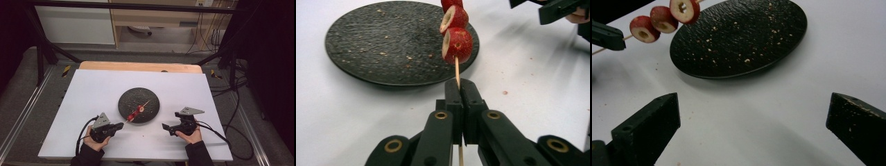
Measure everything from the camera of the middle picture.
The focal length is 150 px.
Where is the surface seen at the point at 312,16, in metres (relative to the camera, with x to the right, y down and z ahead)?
(-0.222, -0.113, 0.254)

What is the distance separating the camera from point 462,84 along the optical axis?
99 mm

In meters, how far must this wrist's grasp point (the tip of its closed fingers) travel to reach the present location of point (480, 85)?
0.094

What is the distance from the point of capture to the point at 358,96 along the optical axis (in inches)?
6.55

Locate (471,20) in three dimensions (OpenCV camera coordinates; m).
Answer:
(0.058, -0.132, 0.314)

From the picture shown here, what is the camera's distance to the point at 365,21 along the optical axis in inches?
9.23

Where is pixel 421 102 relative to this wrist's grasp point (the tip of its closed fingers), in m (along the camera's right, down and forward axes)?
(-0.034, 0.015, 0.057)

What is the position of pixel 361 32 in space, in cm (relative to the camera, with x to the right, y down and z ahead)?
(-11.9, -7.5, 21.8)

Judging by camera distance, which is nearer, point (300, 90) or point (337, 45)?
point (300, 90)

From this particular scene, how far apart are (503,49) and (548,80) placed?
0.083 m

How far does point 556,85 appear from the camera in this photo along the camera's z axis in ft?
0.697

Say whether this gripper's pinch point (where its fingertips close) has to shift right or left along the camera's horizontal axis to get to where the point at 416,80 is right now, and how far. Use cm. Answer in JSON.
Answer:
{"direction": "left", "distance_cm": 3.8}

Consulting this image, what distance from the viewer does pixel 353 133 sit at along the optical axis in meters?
0.140

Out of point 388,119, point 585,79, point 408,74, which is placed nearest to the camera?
point 388,119

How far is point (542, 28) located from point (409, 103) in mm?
329

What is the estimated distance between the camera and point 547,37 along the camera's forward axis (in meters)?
0.301

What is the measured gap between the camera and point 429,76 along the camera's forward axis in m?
0.171

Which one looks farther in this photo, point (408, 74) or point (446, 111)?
point (408, 74)

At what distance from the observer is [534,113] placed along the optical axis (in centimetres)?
17.8

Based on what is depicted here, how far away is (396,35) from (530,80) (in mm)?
210

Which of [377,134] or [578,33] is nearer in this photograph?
[377,134]

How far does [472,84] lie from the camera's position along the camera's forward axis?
98mm

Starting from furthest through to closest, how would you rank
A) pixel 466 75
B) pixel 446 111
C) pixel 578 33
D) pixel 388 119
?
pixel 578 33 > pixel 466 75 > pixel 388 119 > pixel 446 111

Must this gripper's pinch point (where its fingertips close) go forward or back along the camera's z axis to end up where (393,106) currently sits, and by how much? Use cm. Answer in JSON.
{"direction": "forward", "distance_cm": 5.0}

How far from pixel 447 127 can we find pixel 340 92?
156mm

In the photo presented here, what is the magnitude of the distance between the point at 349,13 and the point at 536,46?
324 mm

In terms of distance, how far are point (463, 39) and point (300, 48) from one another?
230 millimetres
